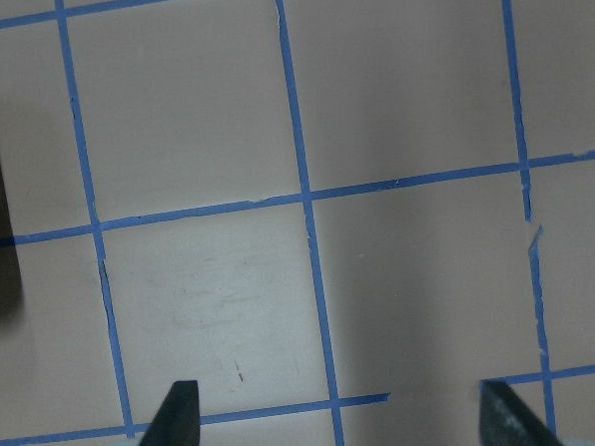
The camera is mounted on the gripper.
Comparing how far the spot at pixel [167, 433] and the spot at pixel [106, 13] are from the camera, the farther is the spot at pixel [106, 13].
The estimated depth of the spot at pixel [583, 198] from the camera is 50.3 centimetres.
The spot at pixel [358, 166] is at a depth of 50.8 centimetres.
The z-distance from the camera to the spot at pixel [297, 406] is 52.7 centimetres.
